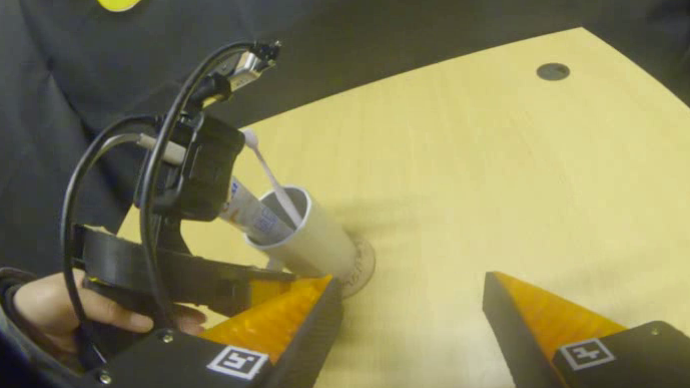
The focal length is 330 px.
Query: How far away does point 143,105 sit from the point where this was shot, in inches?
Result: 31.7 in
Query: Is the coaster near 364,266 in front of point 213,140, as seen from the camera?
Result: no
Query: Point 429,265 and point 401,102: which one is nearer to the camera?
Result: point 429,265
